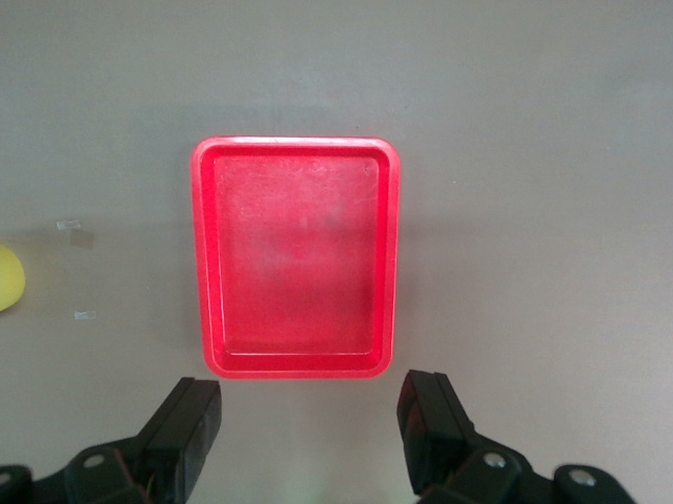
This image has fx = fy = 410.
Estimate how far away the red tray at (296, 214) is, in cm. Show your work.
Actual size: about 32.9 cm
Edge pixels: (294, 138), (294, 377)
Size in the image = 377 - 138 = 239 px
Depth = focal length * actual size / size in the image = 410 * 32.9 / 239 = 56.4 cm
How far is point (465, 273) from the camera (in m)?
0.580
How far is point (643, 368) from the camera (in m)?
0.622
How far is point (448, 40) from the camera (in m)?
0.508
